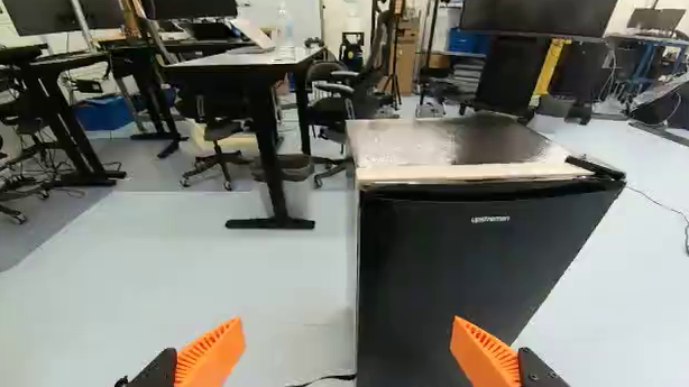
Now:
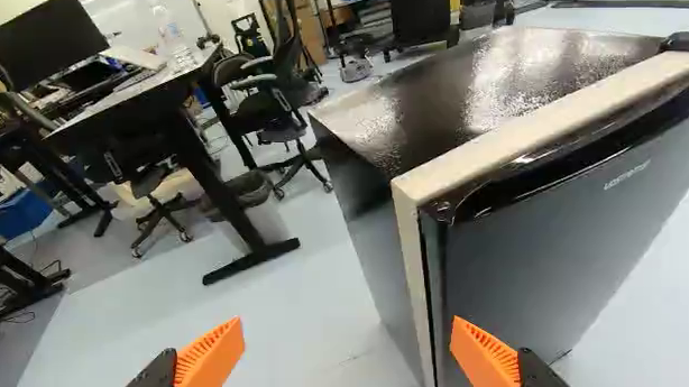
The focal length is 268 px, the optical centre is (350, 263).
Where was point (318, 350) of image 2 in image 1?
[289, 307]
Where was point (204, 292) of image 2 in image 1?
[223, 233]
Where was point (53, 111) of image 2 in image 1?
[173, 46]
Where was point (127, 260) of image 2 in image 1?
[174, 185]
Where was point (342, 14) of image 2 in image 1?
[441, 60]
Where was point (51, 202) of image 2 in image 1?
[134, 115]
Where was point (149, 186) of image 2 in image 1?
[219, 135]
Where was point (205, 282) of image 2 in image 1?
[227, 225]
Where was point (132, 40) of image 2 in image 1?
[256, 17]
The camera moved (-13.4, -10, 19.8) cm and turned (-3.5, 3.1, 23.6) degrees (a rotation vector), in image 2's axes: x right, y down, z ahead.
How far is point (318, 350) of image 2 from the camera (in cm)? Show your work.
In image 1: (289, 307)
Lens distortion: small
Without the rotation = (289, 307) rotated by (3.5, -3.1, -23.6) degrees = (294, 315)
Parallax in y = 315 − 350 = -35 px
Pixels from centre = 315 − 263 = 52 px
Depth = (focal length × move down − pixels from centre × move ahead) ÷ parallax = (268 × (-10) − 52 × 19.8) ÷ (-35) = (-2680 − 1029.6) ÷ (-35) = -3709.6 ÷ (-35) = 106.0 cm
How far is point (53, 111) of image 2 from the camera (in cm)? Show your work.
In image 1: (173, 46)
Lens distortion: too large to triangulate
Estimated depth ≈ 130.3 cm
